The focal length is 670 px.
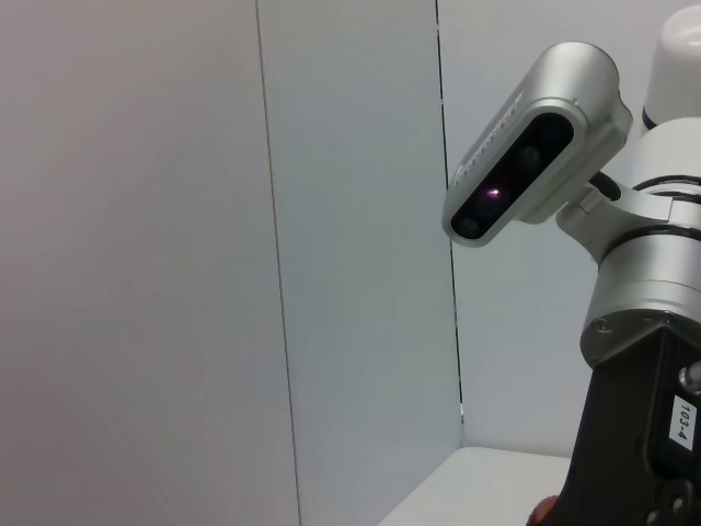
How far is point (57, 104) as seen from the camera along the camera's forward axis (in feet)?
1.338

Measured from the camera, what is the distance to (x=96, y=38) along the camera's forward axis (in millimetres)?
432

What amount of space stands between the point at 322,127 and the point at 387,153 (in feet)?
0.443

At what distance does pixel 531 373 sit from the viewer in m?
0.899

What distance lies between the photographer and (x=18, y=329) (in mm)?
384

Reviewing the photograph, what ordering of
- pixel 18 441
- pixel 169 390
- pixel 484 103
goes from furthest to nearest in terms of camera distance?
pixel 484 103, pixel 169 390, pixel 18 441

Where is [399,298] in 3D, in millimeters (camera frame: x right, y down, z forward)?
(67, 39, 792)

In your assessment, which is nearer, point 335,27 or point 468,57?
point 335,27

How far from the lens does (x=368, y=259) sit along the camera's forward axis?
2.399ft

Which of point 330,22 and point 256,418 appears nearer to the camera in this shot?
point 256,418

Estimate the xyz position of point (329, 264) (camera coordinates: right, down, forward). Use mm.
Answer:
(-14, -1, 662)

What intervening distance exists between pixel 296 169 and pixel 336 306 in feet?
0.480

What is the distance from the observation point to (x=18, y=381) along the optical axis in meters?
0.383

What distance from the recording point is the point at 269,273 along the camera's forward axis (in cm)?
58.0

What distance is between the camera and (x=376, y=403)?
739 millimetres

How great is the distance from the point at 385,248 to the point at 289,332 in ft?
0.669

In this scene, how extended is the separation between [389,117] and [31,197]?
0.471 metres

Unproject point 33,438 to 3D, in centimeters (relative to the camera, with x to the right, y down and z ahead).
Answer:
(-17.9, 10.0, 39.0)

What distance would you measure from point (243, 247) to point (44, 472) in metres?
0.228

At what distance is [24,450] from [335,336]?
33.6 centimetres

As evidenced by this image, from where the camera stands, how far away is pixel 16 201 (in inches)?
15.13

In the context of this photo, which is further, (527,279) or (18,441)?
(527,279)

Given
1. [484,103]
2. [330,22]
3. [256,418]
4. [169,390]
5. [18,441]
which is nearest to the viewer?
[18,441]
